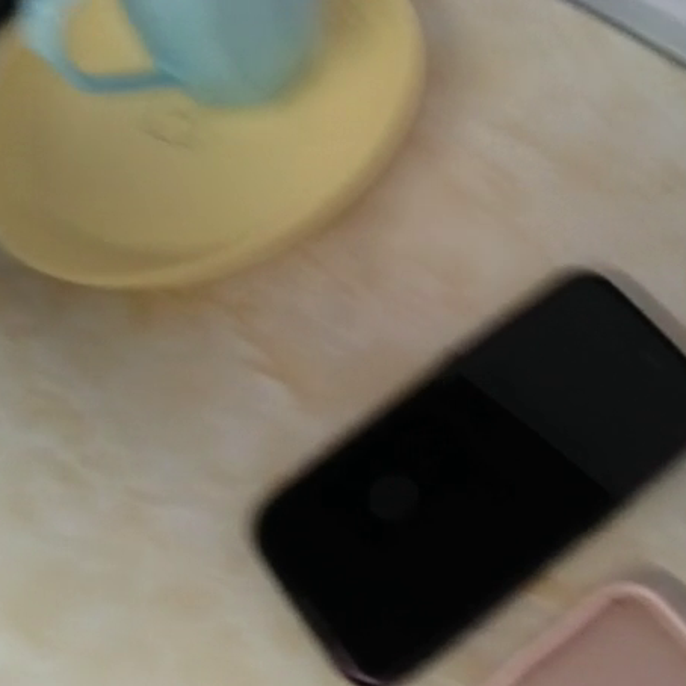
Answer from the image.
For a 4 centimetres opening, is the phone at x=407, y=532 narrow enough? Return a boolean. False
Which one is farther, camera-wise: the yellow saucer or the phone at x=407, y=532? yellow saucer
